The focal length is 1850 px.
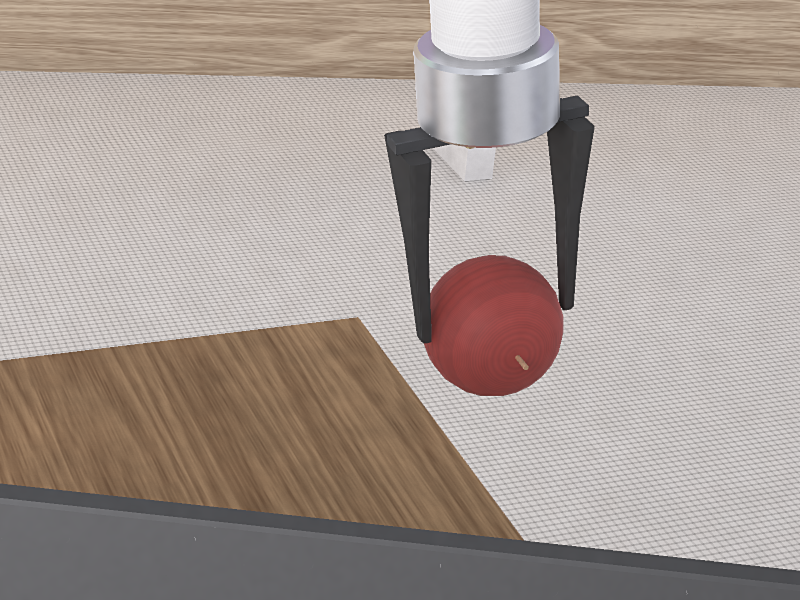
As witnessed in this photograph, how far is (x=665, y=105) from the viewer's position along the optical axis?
3985mm

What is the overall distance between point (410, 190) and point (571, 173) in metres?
0.079

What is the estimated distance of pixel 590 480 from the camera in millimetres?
2680

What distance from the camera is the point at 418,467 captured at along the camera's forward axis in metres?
1.342

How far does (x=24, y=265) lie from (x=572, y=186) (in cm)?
235.7

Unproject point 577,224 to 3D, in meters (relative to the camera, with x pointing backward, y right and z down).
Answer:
(-0.875, 0.084, -0.036)

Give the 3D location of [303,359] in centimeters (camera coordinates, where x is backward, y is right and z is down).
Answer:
(-146.4, -7.6, 4.7)

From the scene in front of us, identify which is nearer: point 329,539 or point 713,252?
point 329,539

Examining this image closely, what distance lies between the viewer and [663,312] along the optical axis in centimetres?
315.3

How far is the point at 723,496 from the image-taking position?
8.768ft

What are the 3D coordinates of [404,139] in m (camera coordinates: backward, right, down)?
(-0.827, 0.002, -0.072)

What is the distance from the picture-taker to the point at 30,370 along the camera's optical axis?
55.69 inches

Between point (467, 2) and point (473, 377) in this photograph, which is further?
point (473, 377)

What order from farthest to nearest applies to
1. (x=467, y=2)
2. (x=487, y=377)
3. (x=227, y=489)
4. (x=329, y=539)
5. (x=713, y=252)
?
(x=713, y=252) → (x=227, y=489) → (x=487, y=377) → (x=467, y=2) → (x=329, y=539)

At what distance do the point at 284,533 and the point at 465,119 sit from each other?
15.24 inches

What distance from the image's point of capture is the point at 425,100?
81.9 centimetres

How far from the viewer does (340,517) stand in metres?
1.280

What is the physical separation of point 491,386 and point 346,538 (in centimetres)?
43.9

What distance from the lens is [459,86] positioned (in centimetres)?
80.1

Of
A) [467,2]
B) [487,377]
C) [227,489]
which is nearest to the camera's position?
[467,2]

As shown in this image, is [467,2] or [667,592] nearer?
[667,592]

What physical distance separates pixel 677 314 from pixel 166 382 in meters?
1.853

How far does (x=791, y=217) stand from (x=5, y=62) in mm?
1626
